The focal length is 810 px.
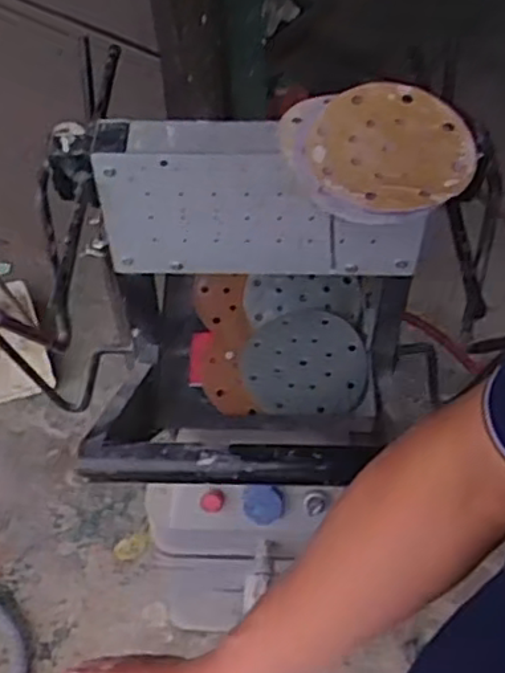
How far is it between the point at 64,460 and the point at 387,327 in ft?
3.264

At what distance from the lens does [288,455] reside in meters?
0.740

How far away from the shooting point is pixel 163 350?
980 millimetres

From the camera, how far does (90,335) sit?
1.914m

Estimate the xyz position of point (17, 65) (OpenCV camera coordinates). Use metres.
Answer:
(-0.438, -0.507, 1.491)

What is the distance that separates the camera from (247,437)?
36.49 inches

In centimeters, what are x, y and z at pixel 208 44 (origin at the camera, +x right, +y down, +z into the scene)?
(-6.4, -42.7, 118.1)

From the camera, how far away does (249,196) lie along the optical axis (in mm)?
771

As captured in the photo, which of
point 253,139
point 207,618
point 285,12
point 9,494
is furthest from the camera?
point 285,12

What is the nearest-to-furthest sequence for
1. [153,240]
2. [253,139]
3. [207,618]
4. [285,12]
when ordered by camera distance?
1. [253,139]
2. [153,240]
3. [207,618]
4. [285,12]

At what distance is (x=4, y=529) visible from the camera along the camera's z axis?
1627 millimetres

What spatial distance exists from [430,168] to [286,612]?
39.7 centimetres

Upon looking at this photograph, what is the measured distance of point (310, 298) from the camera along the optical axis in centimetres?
102.0

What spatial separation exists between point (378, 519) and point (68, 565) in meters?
1.221

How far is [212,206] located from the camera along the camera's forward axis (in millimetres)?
780

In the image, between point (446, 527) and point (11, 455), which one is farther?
point (11, 455)

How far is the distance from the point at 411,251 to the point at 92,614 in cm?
103.5

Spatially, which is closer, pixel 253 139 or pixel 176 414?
pixel 253 139

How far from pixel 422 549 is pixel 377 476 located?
0.163ft

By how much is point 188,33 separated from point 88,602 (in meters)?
1.030

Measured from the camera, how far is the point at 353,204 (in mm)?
690

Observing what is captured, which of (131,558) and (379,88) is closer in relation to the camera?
(379,88)

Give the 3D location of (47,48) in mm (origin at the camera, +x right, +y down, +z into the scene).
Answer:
(-363, -510, 1413)
